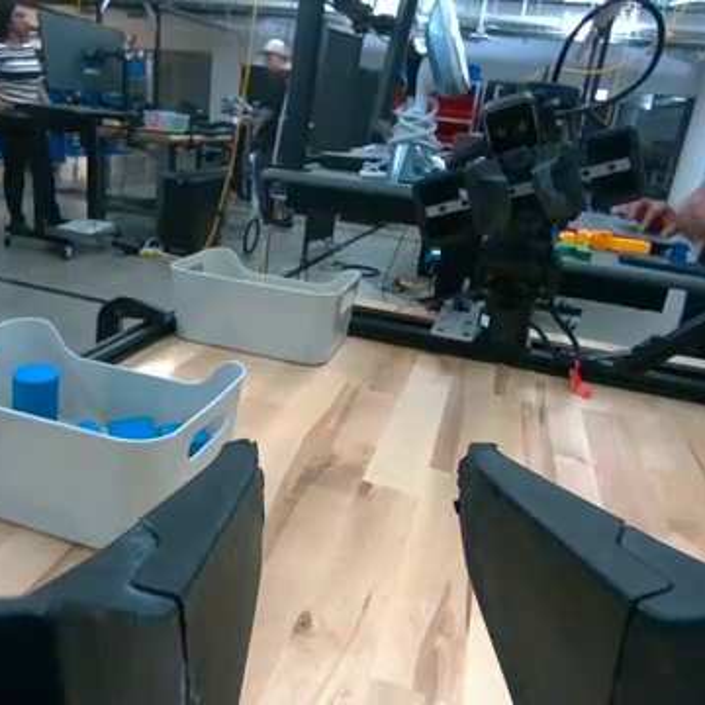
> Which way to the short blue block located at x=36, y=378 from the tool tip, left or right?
left
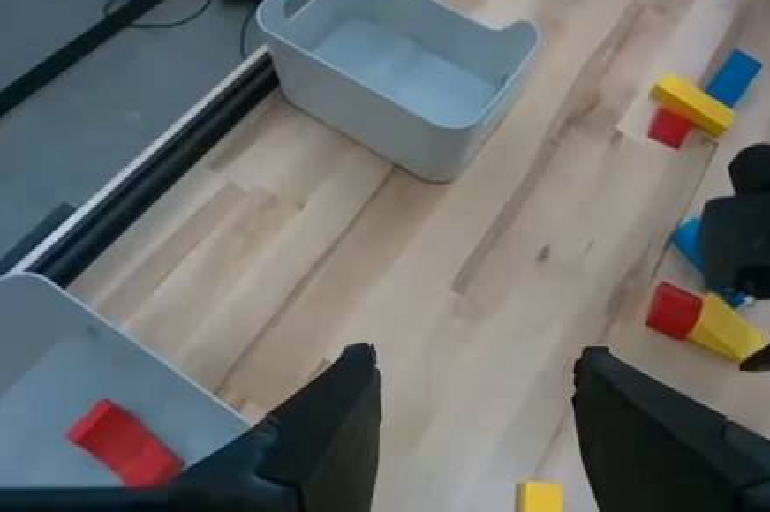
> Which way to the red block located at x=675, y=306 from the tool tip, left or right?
right
